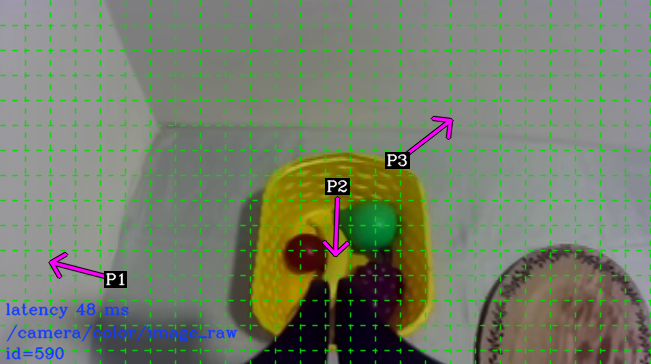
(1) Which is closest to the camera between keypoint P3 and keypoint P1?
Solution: keypoint P1
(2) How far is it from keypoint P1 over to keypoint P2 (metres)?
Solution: 0.352
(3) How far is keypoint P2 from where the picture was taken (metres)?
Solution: 0.480
